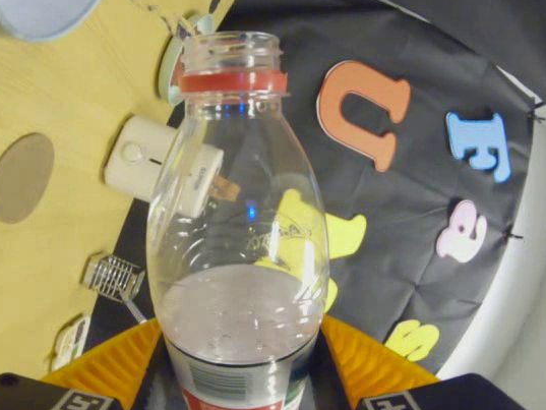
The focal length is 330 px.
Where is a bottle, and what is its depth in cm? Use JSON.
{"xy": [236, 237], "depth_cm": 8.8}
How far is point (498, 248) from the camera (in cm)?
111.3
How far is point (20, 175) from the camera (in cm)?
26.7
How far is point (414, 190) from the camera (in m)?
0.985
